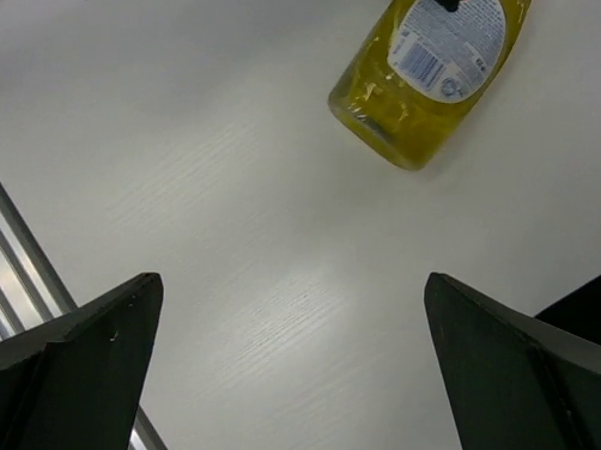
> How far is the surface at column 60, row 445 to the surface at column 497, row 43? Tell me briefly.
Around 12.4 in, point to point.
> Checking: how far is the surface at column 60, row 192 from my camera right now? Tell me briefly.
Looks like 15.5 in.
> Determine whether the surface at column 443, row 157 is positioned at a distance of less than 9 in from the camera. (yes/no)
No.
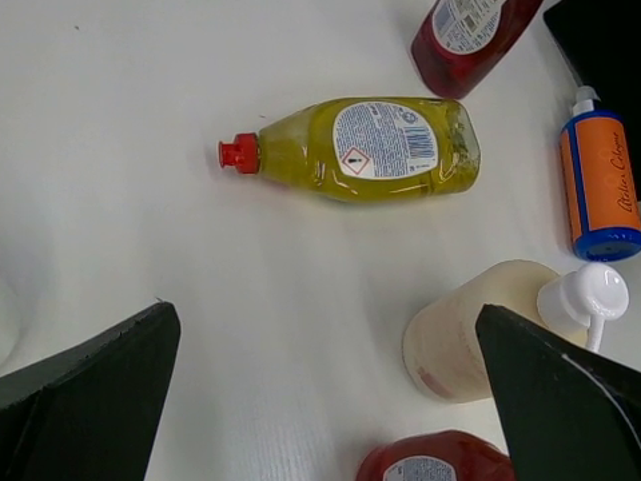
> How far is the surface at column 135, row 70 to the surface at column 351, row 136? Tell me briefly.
Around 7.2 in, point to point.
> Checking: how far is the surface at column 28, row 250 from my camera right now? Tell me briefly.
Looks like 13.7 in.
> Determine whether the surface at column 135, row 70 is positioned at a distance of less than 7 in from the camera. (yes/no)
No.
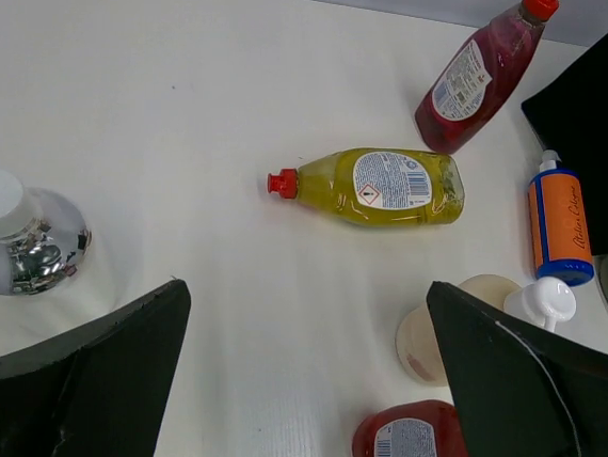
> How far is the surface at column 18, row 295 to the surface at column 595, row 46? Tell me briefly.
Around 25.0 in, point to point.
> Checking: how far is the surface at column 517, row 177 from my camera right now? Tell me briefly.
Looks like 21.4 in.
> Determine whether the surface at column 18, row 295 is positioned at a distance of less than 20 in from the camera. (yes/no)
Yes.
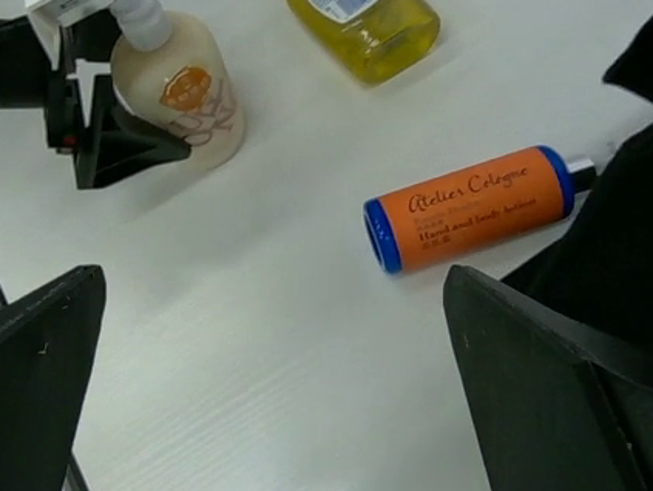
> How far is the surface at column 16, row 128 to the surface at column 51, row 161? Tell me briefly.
Around 2.2 in, point to point.
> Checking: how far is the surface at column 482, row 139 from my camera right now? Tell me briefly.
Looks like 19.1 in.
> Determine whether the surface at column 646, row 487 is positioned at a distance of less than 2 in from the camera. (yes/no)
No.
